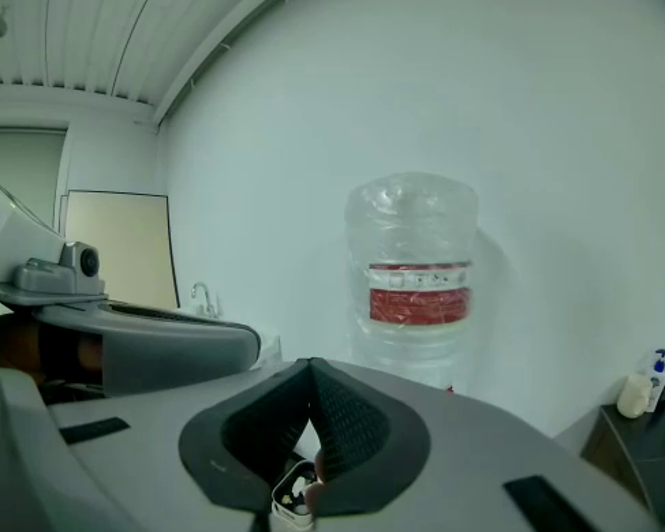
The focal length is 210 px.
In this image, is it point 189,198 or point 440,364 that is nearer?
point 440,364

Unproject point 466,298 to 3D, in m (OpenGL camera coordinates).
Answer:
(0.237, -0.058, -0.338)

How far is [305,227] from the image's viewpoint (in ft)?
2.426

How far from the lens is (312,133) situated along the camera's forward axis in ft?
2.259

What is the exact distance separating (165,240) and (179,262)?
0.296 m

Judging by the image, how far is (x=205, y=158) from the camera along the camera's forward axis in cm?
109.1

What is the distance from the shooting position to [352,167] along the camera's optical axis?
2.056ft

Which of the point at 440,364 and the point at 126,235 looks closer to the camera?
the point at 440,364

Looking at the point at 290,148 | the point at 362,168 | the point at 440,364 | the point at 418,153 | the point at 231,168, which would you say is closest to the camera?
the point at 440,364

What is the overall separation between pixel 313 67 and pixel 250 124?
0.415 meters

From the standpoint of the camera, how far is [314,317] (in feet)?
2.459

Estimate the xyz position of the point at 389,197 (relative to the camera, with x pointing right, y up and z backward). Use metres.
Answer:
(0.100, 0.117, -0.340)

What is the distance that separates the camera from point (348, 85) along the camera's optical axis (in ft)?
1.946

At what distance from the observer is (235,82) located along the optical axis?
2.984ft

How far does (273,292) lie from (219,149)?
92.3cm

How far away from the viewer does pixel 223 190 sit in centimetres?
99.9

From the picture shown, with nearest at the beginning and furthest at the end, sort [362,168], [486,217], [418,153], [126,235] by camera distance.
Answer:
1. [486,217]
2. [418,153]
3. [362,168]
4. [126,235]

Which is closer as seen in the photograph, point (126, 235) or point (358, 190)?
point (358, 190)

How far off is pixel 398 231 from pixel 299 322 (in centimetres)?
58.4

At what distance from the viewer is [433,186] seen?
1.052ft

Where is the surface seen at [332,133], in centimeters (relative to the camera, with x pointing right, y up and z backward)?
(0.9, 46.8, -64.9)

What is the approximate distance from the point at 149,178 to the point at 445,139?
2.330 meters

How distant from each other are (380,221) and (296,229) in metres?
0.467
